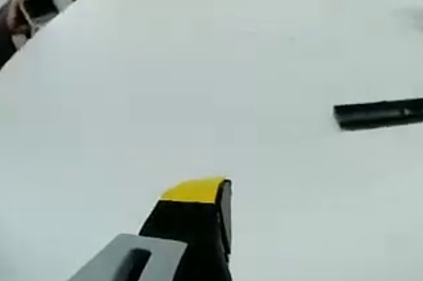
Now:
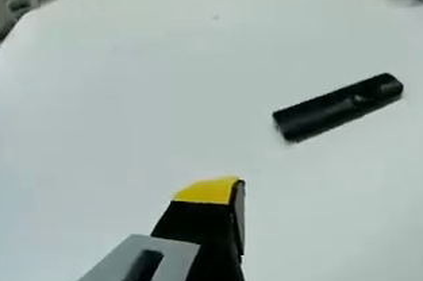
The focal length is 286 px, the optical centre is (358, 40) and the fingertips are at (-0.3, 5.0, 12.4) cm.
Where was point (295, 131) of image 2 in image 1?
[350, 122]
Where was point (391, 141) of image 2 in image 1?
out of view
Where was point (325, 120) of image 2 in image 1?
[376, 120]
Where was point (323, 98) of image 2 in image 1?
[376, 104]
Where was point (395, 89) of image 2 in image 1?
out of view
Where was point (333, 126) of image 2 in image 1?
[382, 126]
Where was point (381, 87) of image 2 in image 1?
out of view
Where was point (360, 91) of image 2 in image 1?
[408, 106]
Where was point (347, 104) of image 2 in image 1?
[396, 113]
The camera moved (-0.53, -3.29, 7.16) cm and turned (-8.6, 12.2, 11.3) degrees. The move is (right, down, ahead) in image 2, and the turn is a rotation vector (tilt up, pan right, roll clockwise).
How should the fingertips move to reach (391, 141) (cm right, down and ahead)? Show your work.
Same point in image 1: out of view, so can't triangulate
Depth by eye ≈ 27.0 cm
Right of the camera ≈ 3.3 cm
Down from the camera ≈ 9.9 cm
From the fingertips = (right, down, depth) - fingertips = (3.3, 9.9, 27.0) - (-0.3, 5.0, 12.4) = (3.6, 4.9, 14.6) cm
Between the fingers? no
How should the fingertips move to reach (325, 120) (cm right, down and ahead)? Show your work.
Same point in image 1: (376, 120)
Lens distortion: small
With the camera's turn undone = (376, 120) rotated by (8.6, -12.2, -11.3) degrees = (326, 77)
Parallax in y = 77 - 120 = -43 px
Pixels from centre = 77 - 40 = 37 px
Depth = (focal length × move down - pixels from centre × move ahead) / parallax = (286 × (-3.29) - 37 × 7.16) / (-43) = (-940.94 - 264.92) / (-43) = -1205.86 / (-43) = 28.0 cm
Right of the camera ≈ -3.4 cm
Down from the camera ≈ 8.1 cm
From the fingertips = (right, down, depth) - fingertips = (-3.4, 8.1, 28.0) - (-0.3, 5.0, 12.4) = (-3.1, 3.1, 15.6) cm
Between the fingers? no
